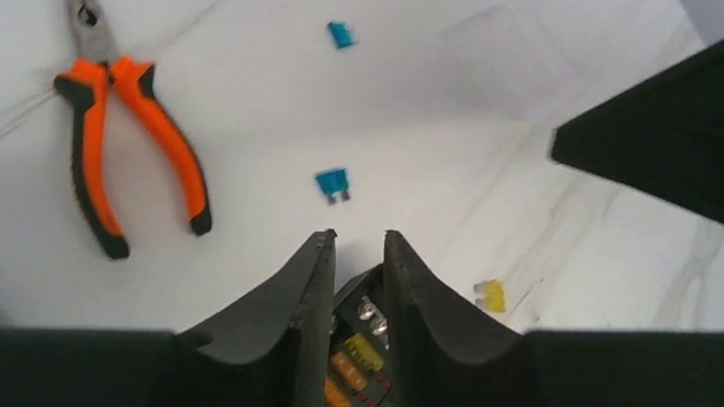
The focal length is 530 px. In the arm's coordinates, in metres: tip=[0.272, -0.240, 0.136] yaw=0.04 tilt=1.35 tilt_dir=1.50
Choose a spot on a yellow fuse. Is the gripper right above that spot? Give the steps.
Yellow fuse: pixel (345, 367)
Going straight down, the gripper lands at: (227, 312)
Gap right in the picture ≈ 0.047 m
Gap up in the picture ≈ -0.026 m
Picture right, in the arm's axes = (cos(yaw), sin(yaw)) = (cos(0.04), sin(0.04)) = (0.999, 0.040)
Picture up, in the arm's axes = (-sin(yaw), cos(yaw)) = (-0.040, 0.999)
Move = gap right * picture right + gap up * picture up = 0.047 * (0.999, 0.040) + (-0.026) * (-0.040, 0.999) = (0.048, -0.024) m
New position = tip + move = (0.272, -0.240) + (0.048, -0.024) = (0.320, -0.264) m
Distance to move = sqrt(0.048^2 + (-0.024)^2) = 0.054 m
Lined up (within 0.02 m)? 0.054 >= 0.02, so no
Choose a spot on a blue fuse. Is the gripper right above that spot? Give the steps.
Blue fuse: pixel (339, 31)
Going straight down, the gripper lands at: (227, 312)
Gap right in the picture ≈ 0.051 m
Gap up in the picture ≈ 0.184 m
Picture right, in the arm's axes = (cos(yaw), sin(yaw)) = (cos(0.04), sin(0.04)) = (0.999, 0.040)
Picture up, in the arm's axes = (-sin(yaw), cos(yaw)) = (-0.040, 0.999)
Move = gap right * picture right + gap up * picture up = 0.051 * (0.999, 0.040) + 0.184 * (-0.040, 0.999) = (0.044, 0.186) m
New position = tip + move = (0.272, -0.240) + (0.044, 0.186) = (0.316, -0.054) m
Distance to move = sqrt(0.044^2 + 0.186^2) = 0.191 m
Lined up (within 0.02 m)? 0.191 >= 0.02, so no
